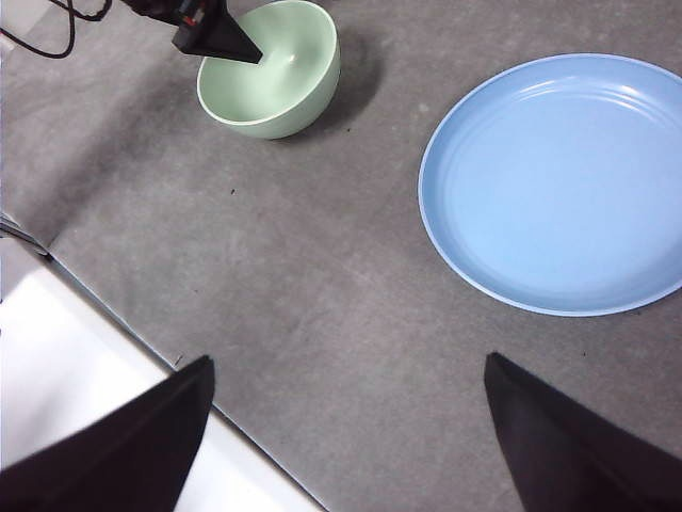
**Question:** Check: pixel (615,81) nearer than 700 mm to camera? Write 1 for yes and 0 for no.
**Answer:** 1

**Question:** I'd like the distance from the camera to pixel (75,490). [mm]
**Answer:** 70 mm.

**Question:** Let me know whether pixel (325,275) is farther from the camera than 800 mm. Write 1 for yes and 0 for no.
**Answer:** 0

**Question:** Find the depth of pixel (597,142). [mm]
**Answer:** 351 mm.

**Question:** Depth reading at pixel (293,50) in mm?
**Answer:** 476 mm.

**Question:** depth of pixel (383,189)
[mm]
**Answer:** 393 mm.

